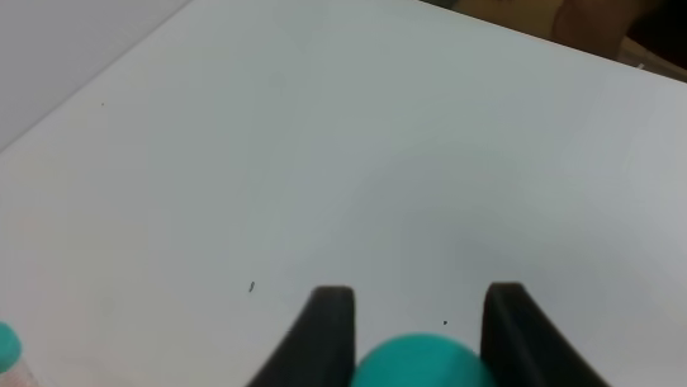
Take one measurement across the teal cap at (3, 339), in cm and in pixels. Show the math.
Real span: about 2.1 cm
Edges: (3, 322), (3, 372)
Span in the image = 372 - 322 = 50 px
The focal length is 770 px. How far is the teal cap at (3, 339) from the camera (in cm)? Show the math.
Depth = focal length * real span / span in the image = 770 * 2.1 / 50 = 32.3 cm
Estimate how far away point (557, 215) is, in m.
0.518
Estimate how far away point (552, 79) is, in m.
0.627
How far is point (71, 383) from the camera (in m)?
0.401
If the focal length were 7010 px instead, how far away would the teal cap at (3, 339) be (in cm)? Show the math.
Depth = focal length * real span / span in the image = 7010 * 2.1 / 50 = 294.4 cm
